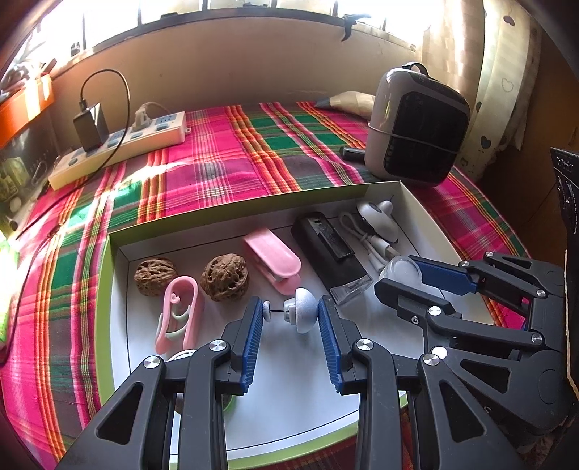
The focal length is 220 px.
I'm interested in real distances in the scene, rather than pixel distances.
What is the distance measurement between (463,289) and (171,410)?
16.9cm

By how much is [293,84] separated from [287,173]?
33.8cm

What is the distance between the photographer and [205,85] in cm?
35.0

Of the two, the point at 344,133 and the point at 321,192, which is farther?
the point at 344,133

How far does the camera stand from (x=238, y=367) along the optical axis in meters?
0.071

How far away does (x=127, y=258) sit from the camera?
0.139 m

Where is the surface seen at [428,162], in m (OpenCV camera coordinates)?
(0.154, -0.092, 0.200)

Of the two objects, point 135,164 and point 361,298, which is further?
point 135,164

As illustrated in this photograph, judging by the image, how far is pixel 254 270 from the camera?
151mm

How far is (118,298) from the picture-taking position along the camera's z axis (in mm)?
114

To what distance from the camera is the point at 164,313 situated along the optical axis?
0.358 feet

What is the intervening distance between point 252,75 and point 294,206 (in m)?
0.399

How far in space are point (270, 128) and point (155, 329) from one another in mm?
295

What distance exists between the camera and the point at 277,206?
0.155 meters

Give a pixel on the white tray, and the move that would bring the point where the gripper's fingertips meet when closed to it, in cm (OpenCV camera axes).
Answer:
(414, 205), offset (10.7, -7.0, 3.7)

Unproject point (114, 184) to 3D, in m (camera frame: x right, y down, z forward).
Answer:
(-0.213, -0.074, 0.202)

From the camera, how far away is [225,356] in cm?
7.4

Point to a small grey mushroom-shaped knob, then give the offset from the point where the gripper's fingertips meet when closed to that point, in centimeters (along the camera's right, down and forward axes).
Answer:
(302, 313), offset (0.7, 0.0, -2.0)

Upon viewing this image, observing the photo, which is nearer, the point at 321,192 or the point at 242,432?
the point at 242,432
